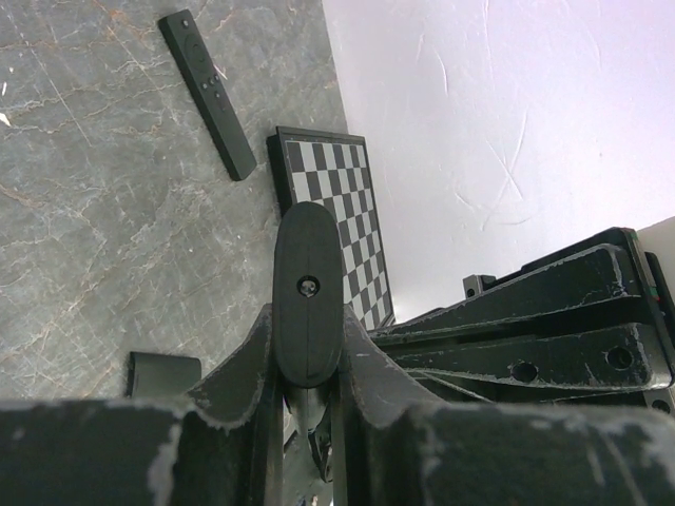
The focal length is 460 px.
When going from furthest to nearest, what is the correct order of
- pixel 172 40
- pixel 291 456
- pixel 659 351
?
pixel 291 456 > pixel 172 40 > pixel 659 351

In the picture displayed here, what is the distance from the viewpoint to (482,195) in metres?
0.76

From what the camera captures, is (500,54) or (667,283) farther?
(500,54)

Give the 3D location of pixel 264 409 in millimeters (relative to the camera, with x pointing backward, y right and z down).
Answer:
(-71, -12, 25)

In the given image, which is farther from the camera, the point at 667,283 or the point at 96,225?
the point at 96,225

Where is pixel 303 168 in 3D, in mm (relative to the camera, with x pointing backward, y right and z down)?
(-535, -41, -100)

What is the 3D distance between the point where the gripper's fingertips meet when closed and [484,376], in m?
0.08

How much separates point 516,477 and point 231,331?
391 mm

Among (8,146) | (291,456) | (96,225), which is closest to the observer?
(8,146)

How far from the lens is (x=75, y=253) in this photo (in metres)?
0.27

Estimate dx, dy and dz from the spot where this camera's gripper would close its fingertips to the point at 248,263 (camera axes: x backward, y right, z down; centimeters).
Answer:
(-29.4, -7.8, -0.9)

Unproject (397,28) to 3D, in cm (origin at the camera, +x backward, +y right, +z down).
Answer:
(-73.3, 9.4, -35.9)

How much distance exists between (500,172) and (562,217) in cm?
11.9

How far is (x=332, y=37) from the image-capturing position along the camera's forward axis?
756 millimetres

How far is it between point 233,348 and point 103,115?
0.22 metres

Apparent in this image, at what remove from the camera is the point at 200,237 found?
1.249 ft

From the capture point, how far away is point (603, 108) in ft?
2.21

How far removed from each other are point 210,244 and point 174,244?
44 millimetres

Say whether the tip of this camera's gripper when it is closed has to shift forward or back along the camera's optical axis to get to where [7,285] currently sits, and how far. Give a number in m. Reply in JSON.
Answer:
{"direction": "forward", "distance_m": 0.080}

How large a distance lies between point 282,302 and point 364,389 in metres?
0.03

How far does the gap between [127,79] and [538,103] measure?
0.60 meters

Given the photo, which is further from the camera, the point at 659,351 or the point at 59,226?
the point at 59,226

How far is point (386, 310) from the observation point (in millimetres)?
780

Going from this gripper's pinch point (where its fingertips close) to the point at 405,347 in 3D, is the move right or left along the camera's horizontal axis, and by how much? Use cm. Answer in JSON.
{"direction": "right", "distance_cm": 3.8}

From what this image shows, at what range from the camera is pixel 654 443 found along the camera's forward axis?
0.110ft

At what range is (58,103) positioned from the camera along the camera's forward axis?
26.9 cm

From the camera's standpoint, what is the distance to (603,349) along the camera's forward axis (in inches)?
6.55
